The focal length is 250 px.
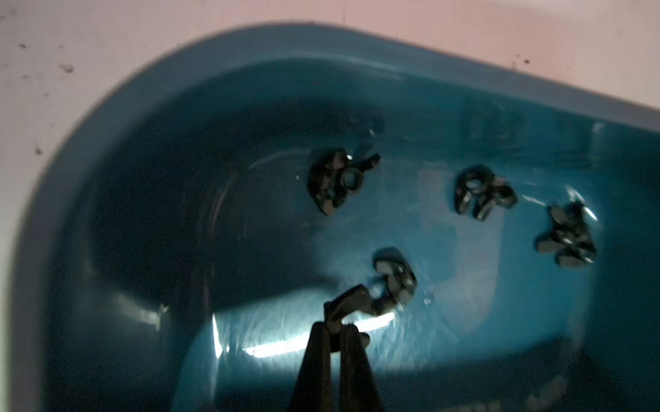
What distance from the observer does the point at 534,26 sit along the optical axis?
12.6 cm

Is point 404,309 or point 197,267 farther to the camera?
point 404,309

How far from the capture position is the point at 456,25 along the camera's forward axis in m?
0.117

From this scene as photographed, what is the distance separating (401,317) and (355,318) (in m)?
0.026

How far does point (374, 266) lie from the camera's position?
4.92 inches

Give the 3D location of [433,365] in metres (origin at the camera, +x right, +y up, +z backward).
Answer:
(0.058, -0.084, -0.141)

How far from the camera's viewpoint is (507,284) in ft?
0.477

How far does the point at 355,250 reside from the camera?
121 mm

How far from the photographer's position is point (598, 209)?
0.491ft

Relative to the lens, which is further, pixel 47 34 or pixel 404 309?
pixel 404 309

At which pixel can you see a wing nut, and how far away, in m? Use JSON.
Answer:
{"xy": [351, 304], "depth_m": 0.120}

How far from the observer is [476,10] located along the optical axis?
11.8 cm

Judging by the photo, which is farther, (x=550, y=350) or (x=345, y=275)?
(x=550, y=350)

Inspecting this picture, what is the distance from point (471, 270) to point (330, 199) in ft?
0.296

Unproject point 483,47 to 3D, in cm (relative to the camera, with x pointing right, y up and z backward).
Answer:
(7.8, 7.5, -12.1)

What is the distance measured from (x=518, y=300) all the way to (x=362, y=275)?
103 millimetres

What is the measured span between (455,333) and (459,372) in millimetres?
24

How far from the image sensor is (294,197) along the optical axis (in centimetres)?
11.1

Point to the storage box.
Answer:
(132,93)
